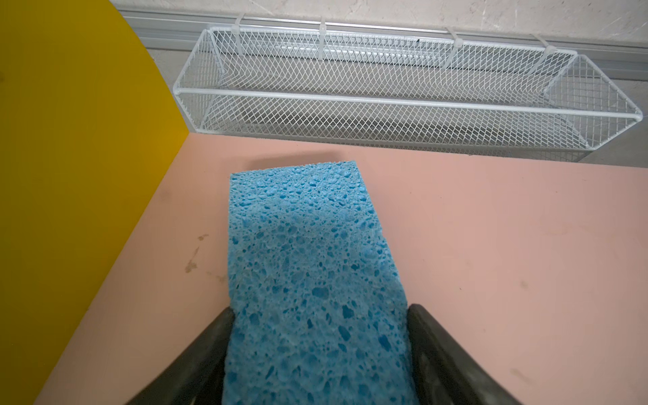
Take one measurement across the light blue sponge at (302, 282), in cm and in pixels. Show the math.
True span: about 6.6 cm
Edges: (228, 282), (401, 282)
Span in the image = 401 - 228 = 173 px
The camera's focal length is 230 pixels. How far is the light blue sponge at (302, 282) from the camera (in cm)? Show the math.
Distance from the camera = focal length * true span / span in the image = 230 * 6.6 / 173 = 8.8 cm
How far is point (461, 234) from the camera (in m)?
0.132
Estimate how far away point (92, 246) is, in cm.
9.8
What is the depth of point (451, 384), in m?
0.064
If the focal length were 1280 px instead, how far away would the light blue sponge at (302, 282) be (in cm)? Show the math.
Distance from the camera = focal length * true span / span in the image = 1280 * 6.6 / 173 = 48.8 cm
